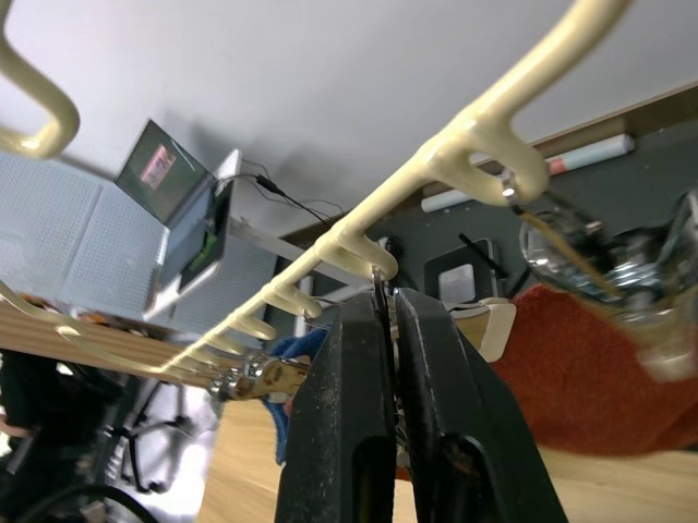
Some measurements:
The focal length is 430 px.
What's the distance to point (224, 441) from the camera position (meters)? Digits only.
Answer: 0.704
So is point (353, 240) further from the camera than 0.2m, would you say? True or false?
Answer: False.
What's the distance to point (311, 382) from the camera position (meters)? Digits only.
Answer: 0.071
Let me know the depth of point (343, 338). Report lengths in meters. Digits only.
Answer: 0.075
